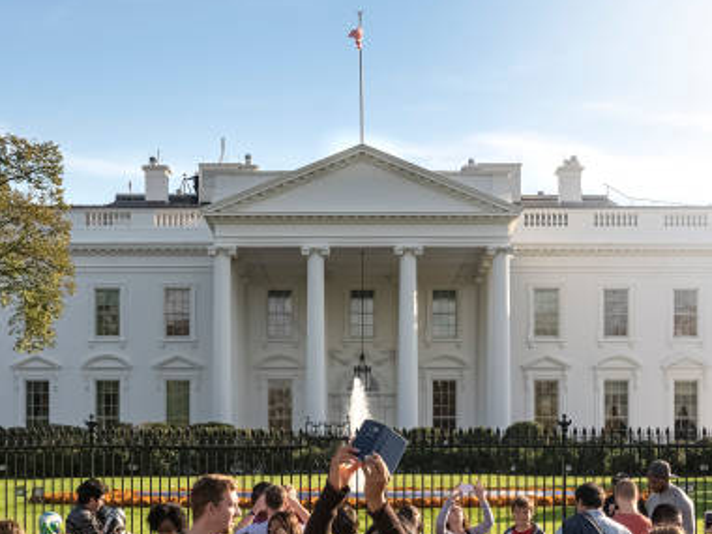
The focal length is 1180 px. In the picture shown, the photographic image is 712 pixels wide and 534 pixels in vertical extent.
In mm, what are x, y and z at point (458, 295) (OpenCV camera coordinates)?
(4043, 1115, 46564)

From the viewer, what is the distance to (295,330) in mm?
46107

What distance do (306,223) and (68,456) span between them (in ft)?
44.8

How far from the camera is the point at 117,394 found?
150ft

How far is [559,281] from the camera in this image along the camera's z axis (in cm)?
4583

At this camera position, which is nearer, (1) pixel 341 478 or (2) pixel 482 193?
(1) pixel 341 478

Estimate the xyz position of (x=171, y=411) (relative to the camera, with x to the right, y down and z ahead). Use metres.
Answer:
(-7.18, 5.62, 45.78)

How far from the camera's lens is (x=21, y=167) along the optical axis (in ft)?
93.5

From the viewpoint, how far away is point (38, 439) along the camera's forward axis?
16.1 meters

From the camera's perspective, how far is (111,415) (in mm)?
45660

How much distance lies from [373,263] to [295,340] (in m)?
4.53

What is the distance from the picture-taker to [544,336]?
4571cm

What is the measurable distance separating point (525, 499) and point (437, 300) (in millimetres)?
37045

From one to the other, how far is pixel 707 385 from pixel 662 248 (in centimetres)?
555

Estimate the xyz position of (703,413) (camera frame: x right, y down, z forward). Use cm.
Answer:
(1341, 564, 4527)

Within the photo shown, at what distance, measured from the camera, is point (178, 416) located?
45584 mm

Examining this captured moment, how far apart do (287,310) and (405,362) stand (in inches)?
281

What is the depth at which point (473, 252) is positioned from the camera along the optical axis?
140 feet

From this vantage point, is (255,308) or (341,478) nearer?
(341,478)

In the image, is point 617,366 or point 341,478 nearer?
point 341,478

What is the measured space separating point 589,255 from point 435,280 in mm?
6048
